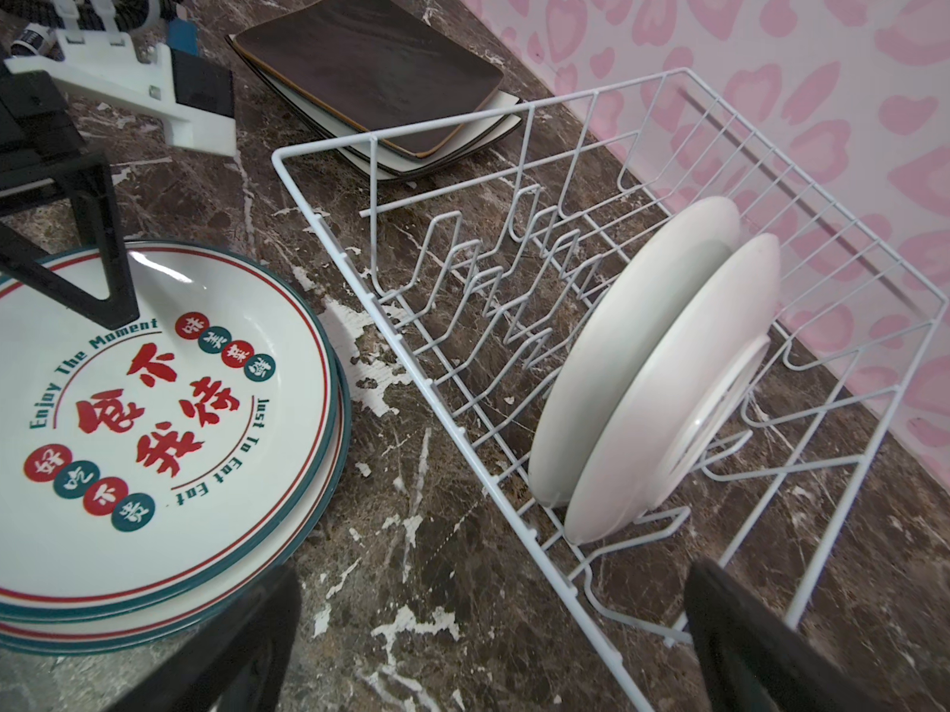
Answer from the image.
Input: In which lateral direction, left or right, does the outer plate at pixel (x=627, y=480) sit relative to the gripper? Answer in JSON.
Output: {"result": "right"}
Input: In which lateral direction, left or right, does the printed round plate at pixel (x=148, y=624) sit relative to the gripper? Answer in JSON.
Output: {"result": "left"}
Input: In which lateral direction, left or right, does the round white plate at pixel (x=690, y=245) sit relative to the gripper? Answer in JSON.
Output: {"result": "right"}
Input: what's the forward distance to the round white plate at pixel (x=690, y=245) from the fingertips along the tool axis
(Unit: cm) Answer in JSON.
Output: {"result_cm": 11.5}
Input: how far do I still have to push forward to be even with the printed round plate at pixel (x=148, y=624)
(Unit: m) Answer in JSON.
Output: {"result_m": 0.054}
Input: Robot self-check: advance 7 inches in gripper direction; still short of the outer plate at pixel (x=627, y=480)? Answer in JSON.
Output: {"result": false}
